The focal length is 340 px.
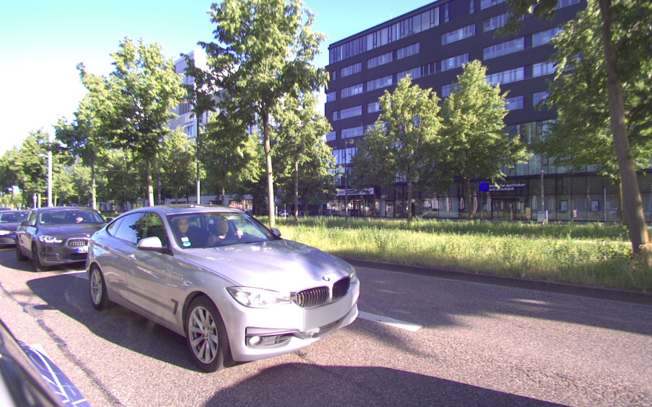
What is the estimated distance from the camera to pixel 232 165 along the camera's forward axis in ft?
107

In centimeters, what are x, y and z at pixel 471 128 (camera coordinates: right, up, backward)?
(1255, 630, -2957)

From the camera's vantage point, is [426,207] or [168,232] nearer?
[168,232]

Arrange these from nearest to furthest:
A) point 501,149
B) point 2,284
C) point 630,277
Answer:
point 630,277 → point 2,284 → point 501,149

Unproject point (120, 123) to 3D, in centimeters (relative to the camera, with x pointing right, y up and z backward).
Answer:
(-1040, 393, -1710)

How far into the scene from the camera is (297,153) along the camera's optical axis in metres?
26.3

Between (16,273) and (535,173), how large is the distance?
43706 mm

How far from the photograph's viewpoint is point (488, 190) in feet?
134

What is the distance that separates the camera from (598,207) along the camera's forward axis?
114ft

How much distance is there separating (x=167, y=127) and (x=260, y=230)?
1613 centimetres

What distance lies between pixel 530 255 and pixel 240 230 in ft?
17.8

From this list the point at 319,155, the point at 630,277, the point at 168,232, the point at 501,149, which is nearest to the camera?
the point at 168,232

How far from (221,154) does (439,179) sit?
2008cm

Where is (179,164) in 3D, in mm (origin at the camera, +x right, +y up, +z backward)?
(-18013, 4629, -41608)

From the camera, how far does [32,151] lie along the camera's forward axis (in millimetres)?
37982

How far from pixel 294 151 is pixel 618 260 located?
2188cm

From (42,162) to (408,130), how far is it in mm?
39436

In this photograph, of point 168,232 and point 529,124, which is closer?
point 168,232

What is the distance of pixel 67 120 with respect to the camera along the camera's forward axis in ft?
78.8

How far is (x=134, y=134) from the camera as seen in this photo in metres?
17.3

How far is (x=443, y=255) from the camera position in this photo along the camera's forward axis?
779 centimetres

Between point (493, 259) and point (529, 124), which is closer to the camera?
point (493, 259)

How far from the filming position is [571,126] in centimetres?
1526
